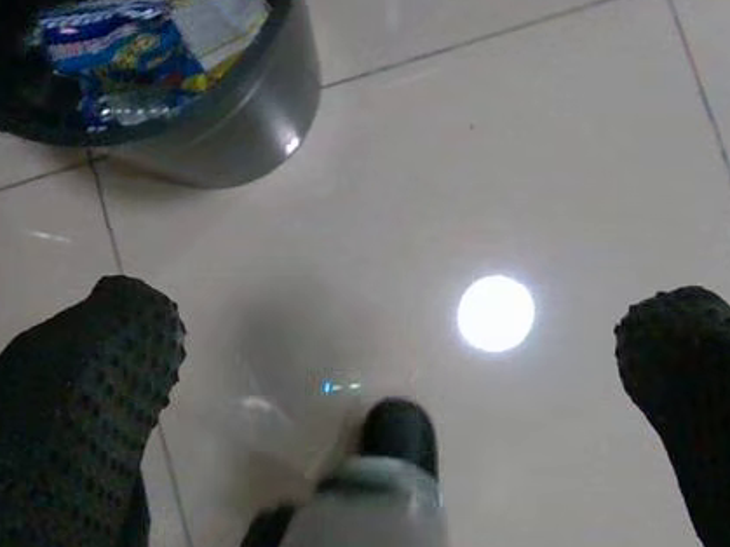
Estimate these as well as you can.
| the point at (537, 89) z-depth | 0.642 meters |
| the point at (481, 93) camera depth | 0.646 meters |
| the point at (452, 371) distance from the blue wrapper seen at (108, 39) | 0.391 meters |
| the blue wrapper seen at (108, 39) range from camera | 0.493 meters |
| estimated depth of the point at (546, 209) | 0.638 meters |
| range to the point at (452, 371) | 0.641 meters |
| the point at (438, 96) camera distance | 0.648 meters |
